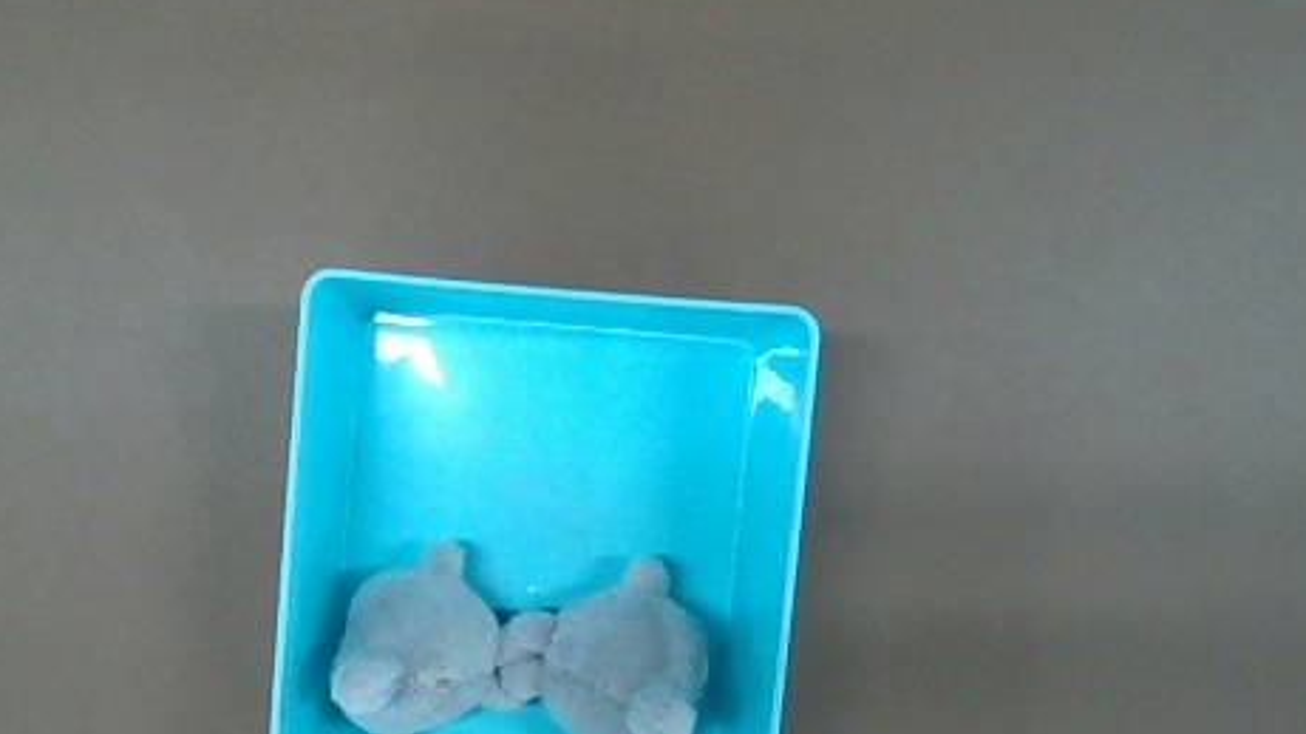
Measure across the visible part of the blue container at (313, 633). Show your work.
Real size ≈ 24.6 cm
Edges: (278, 601), (792, 643)
Size in pixels = √((792 - 278)² + (643 - 601)²) = 516 px
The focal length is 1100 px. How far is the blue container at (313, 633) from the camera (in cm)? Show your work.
Depth = focal length × real size / size in pixels = 1100 × 24.6 / 516 = 52.4 cm
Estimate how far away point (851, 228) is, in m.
0.61
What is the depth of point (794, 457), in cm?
52.4
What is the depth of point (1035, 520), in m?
0.62
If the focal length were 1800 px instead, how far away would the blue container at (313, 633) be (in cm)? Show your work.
Depth = focal length × real size / size in pixels = 1800 × 24.6 / 516 = 85.8 cm
